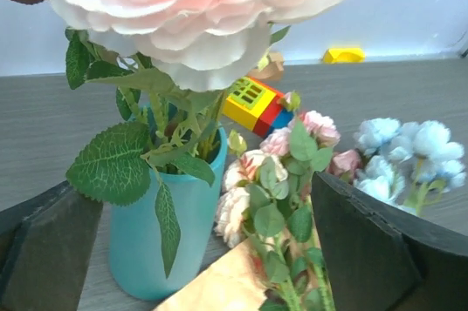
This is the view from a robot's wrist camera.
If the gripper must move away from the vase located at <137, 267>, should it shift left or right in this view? Right.
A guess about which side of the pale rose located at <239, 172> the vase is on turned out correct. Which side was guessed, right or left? Left.
